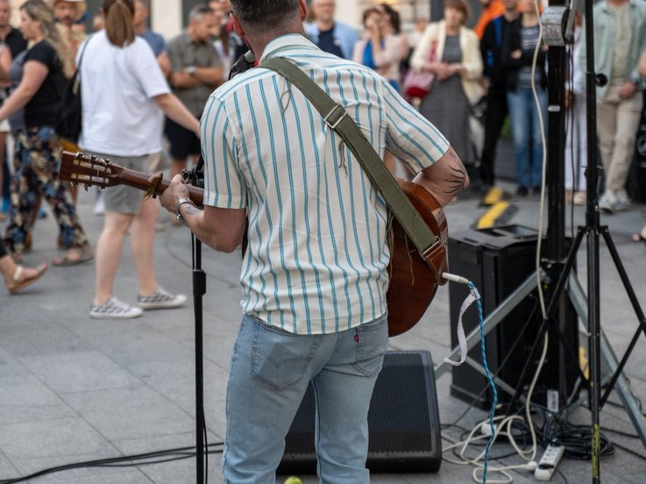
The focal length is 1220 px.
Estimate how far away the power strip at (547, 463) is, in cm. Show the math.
Opposite edges: (557, 445), (539, 481)
Actual span ≈ 14.4 cm
Span in pixels = √((557 − 539)² + (481 − 445)²) = 40 px
Depth = focal length × actual span / span in pixels = 1220 × 14.4 / 40 = 439.2 cm
